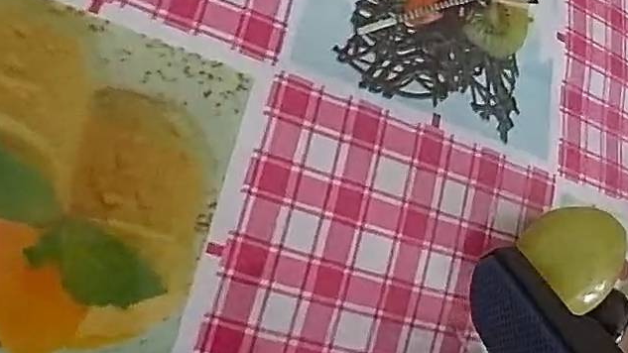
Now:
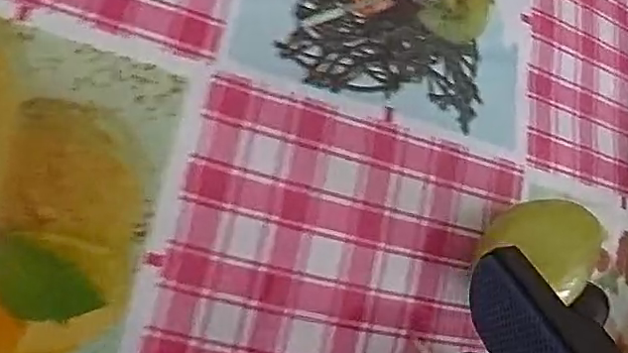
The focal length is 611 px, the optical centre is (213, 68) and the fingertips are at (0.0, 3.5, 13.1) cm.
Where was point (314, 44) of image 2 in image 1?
[369, 50]
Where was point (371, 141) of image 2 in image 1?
[419, 145]
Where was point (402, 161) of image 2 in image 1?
[446, 165]
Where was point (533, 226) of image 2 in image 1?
[562, 233]
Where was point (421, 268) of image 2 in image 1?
[460, 267]
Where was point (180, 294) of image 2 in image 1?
[238, 283]
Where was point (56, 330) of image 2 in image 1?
[116, 315]
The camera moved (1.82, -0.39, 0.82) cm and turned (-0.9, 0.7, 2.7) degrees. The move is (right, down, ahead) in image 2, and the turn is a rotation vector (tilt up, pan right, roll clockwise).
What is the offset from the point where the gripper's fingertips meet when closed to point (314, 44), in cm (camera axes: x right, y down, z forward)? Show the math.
Match in image 1: (369, 50)
Lens distortion: small
With the camera's turn undone = (369, 50) rotated by (0.9, -0.7, -2.7) degrees = (360, 33)
Shift in x = 360 − 314 = 46 px
Pixels from centre = 360 − 213 = 147 px
Depth = (focal length × move right − pixels from centre × move ahead) / shift = (611 × 1.82 − 147 × 0.82) / 46 = (1112.02 − 120.54) / 46 = 991.48 / 46 = 21.6 cm
Right of the camera = (x − centre x) × depth / focal length = (314 − 213) × 21.6 / 611 = 3.6 cm
Down from the camera = (y − centre y) × depth / focal length = (44 − 68) × 21.6 / 611 = -0.8 cm
Offset = (right, down, depth) − fingertips = (3.6, -0.8, 21.6) − (0.0, 3.5, 13.1) = (3.6, -4.3, 8.5) cm
Between the fingers? no
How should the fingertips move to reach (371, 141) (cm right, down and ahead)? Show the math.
Match in image 1: (419, 145)
Lens distortion: too large to triangulate
Depth ≈ 19.9 cm
Right of the camera ≈ 5.3 cm
Down from the camera ≈ 2.4 cm
Offset = (right, down, depth) − fingertips = (5.3, 2.4, 19.9) − (0.0, 3.5, 13.1) = (5.3, -1.1, 6.8) cm
Between the fingers? no
